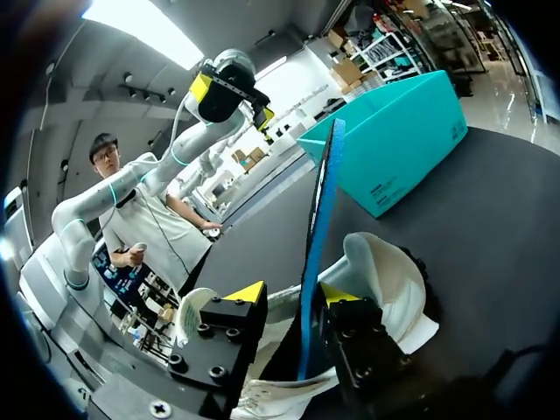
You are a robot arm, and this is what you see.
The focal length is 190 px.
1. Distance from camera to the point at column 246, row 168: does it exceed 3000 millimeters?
Yep.
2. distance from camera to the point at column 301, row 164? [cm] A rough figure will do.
112 centimeters.
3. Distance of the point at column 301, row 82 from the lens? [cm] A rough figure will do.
370 centimeters.
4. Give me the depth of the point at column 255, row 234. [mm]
594 millimeters.
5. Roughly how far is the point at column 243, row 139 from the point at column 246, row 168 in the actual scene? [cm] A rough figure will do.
72 centimeters.
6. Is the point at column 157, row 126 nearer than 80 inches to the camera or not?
Nope.
